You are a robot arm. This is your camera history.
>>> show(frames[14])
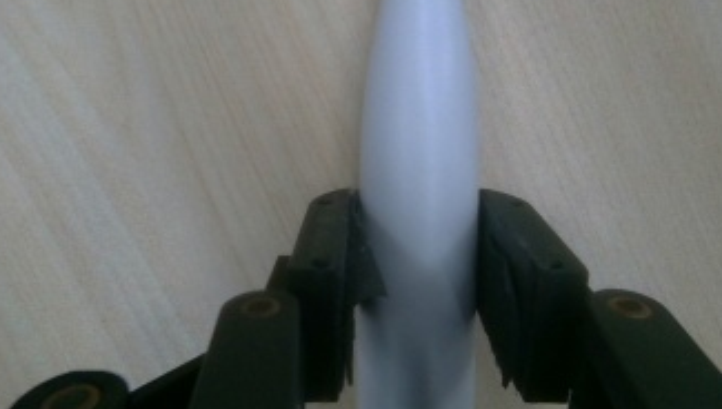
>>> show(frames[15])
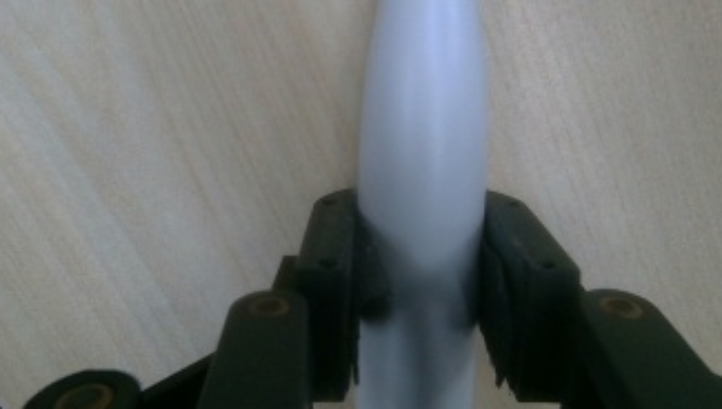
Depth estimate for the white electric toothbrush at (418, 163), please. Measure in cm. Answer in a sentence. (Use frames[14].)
It's 8 centimeters away.

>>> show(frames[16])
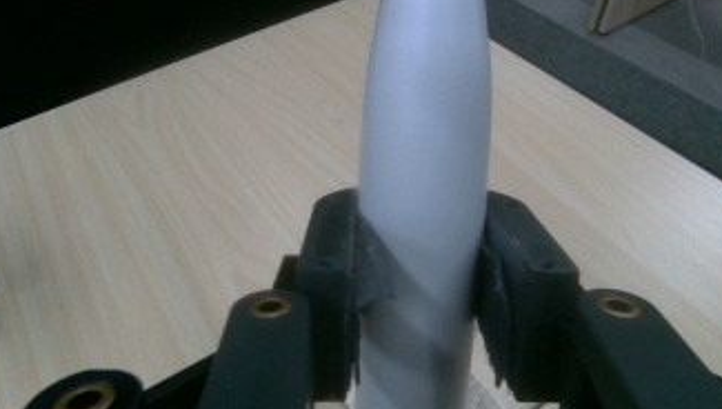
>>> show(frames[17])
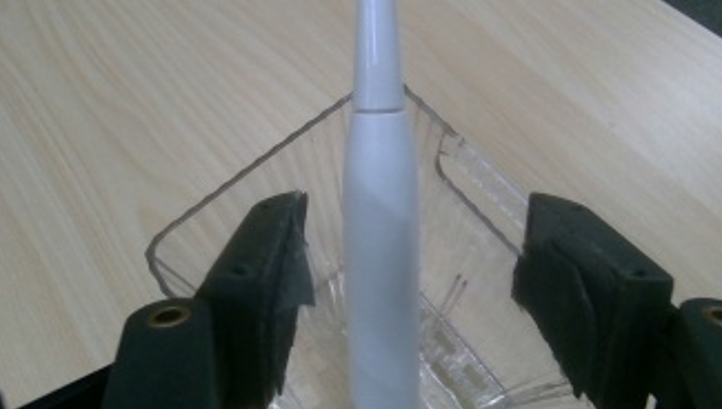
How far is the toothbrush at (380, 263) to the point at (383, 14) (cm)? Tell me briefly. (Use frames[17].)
About 7 centimeters, straight-line.

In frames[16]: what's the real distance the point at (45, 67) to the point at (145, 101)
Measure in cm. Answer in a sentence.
It comes to 15 centimeters.

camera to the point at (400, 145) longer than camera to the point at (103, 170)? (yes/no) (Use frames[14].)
no

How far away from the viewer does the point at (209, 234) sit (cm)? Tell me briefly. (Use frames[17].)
Somewhere near 15 centimeters.

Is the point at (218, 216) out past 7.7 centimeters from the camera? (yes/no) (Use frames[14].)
yes

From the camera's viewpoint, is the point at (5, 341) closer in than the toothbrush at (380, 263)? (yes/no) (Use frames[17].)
no

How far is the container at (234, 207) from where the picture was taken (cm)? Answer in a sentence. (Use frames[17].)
The camera is 15 centimeters from the container at (234, 207).

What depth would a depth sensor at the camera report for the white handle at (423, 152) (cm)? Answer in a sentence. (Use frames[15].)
The white handle at (423, 152) sits about 8 centimeters away.

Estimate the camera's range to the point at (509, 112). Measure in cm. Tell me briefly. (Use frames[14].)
11 centimeters or so.

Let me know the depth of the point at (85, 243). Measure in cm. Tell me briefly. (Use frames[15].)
Looks like 12 centimeters.

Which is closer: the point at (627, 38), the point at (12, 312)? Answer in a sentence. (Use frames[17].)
The point at (12, 312) is closer to the camera.

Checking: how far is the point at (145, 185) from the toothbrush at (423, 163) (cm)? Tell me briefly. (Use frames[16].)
Best guess: 38 centimeters.

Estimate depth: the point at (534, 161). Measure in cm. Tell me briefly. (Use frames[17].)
Maybe 27 centimeters.

